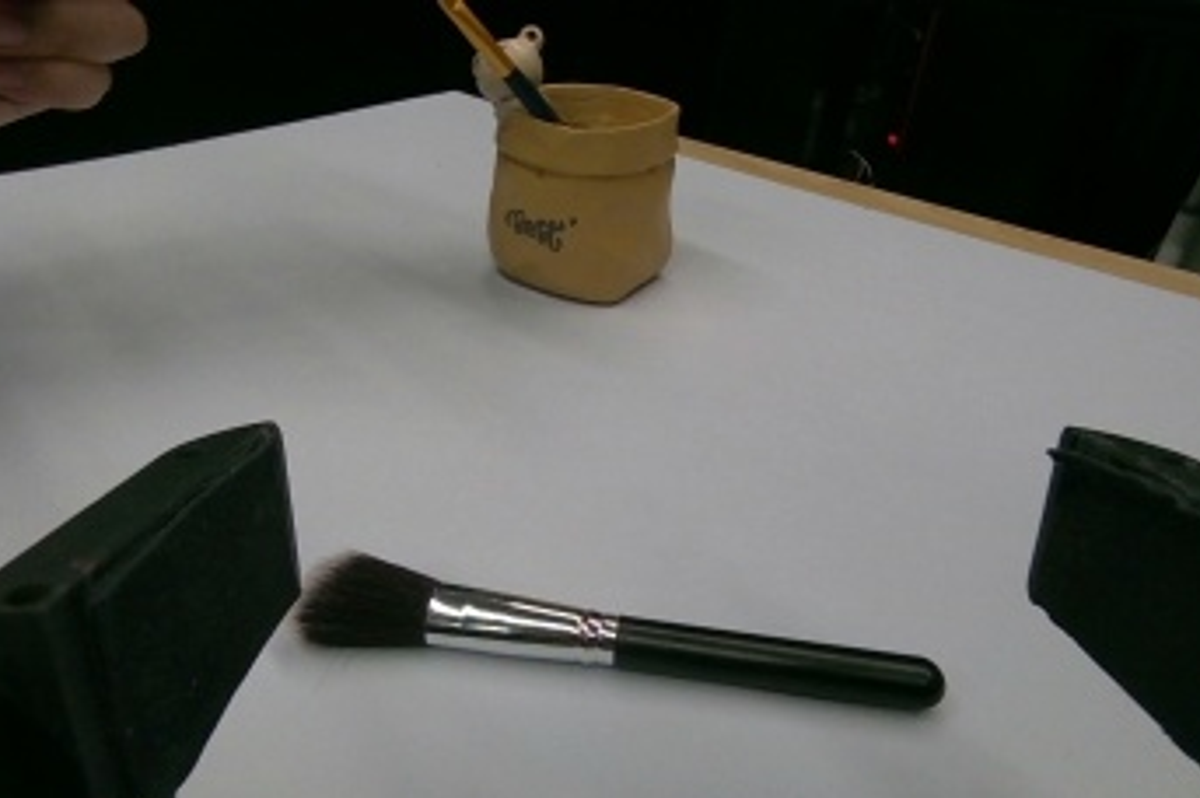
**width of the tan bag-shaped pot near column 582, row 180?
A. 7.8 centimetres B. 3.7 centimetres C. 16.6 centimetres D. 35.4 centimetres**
A. 7.8 centimetres

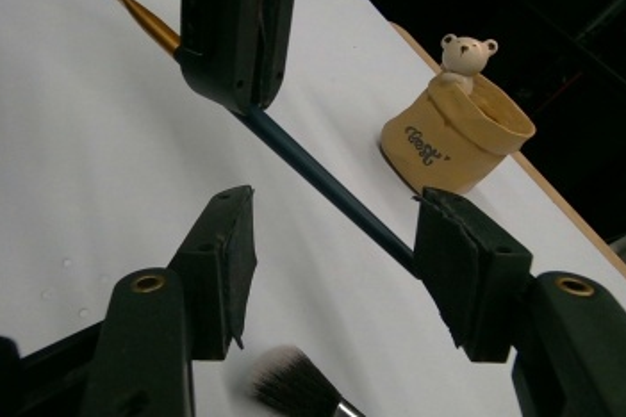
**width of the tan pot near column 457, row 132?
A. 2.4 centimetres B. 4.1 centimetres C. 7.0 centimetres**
C. 7.0 centimetres

